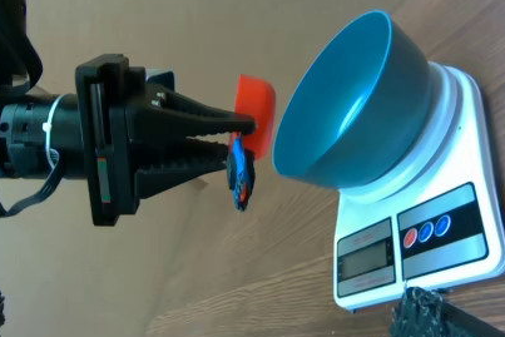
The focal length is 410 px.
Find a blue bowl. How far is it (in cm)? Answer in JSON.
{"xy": [367, 103], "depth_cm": 28.9}
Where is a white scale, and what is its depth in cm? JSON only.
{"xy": [420, 228], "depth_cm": 30.0}
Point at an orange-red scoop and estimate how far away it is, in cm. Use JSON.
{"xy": [256, 100], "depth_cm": 27.3}
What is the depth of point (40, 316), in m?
0.856
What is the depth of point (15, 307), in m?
0.835
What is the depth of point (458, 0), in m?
0.435
